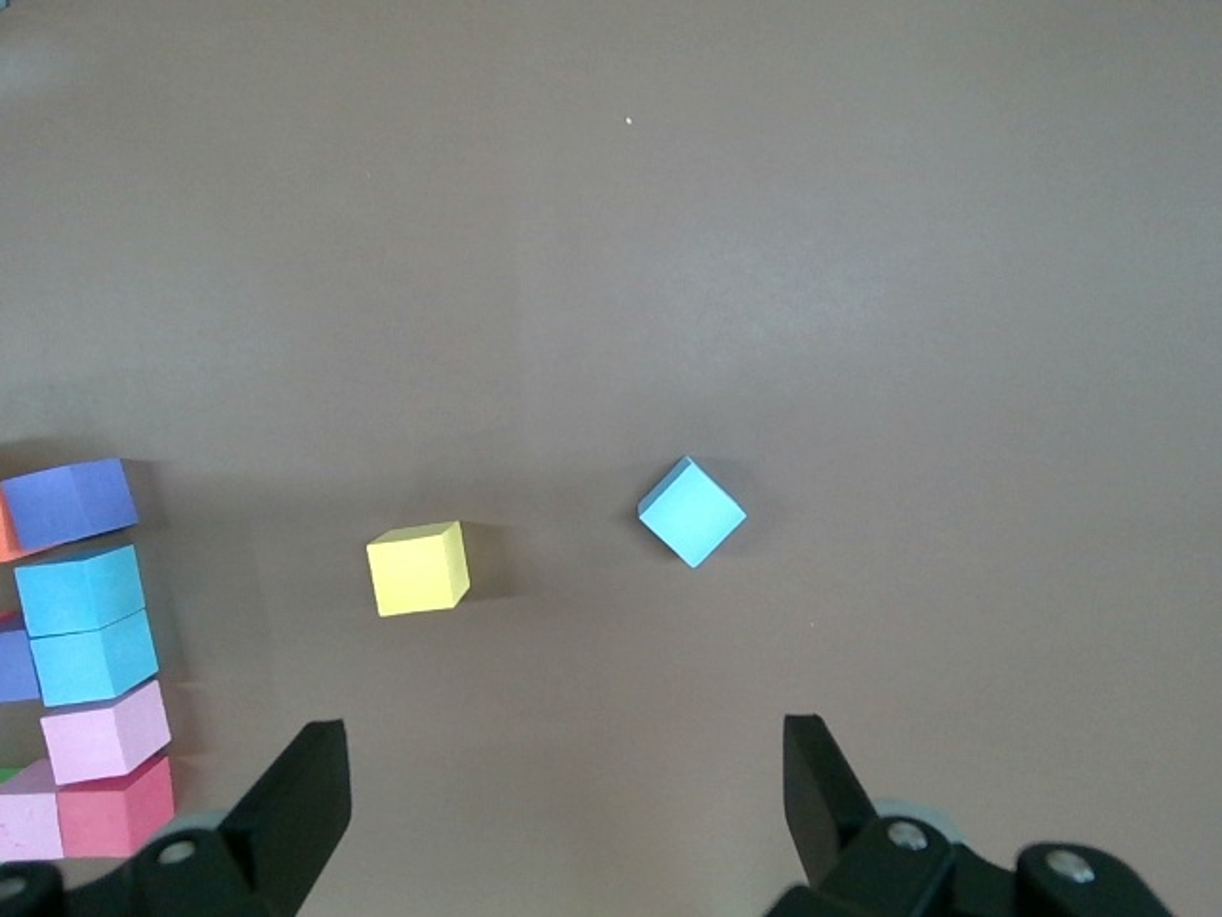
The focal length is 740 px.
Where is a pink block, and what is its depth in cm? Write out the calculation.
Location: (96, 740)
Edge pixels: (98, 704), (121, 775)
Apparent span = √((121 − 98)² + (775 − 704)²) = 75 px
Real span ≈ 6.4 cm
Depth = focal length × real span ÷ apparent span = 740 × 6.4 ÷ 75 = 63.1 cm
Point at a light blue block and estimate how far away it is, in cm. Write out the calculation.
Location: (690, 511)
Edge pixels: (659, 482), (720, 543)
Apparent span = √((720 − 659)² + (543 − 482)²) = 86 px
Real span ≈ 6.7 cm
Depth = focal length × real span ÷ apparent span = 740 × 6.7 ÷ 86 = 57.7 cm
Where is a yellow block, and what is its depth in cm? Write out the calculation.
Location: (417, 564)
Edge pixels: (412, 528), (425, 609)
Apparent span = √((425 − 412)² + (609 − 528)²) = 82 px
Real span ≈ 6.6 cm
Depth = focal length × real span ÷ apparent span = 740 × 6.6 ÷ 82 = 59.6 cm
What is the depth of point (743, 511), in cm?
57.9
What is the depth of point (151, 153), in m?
0.615
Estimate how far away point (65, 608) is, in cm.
60.2
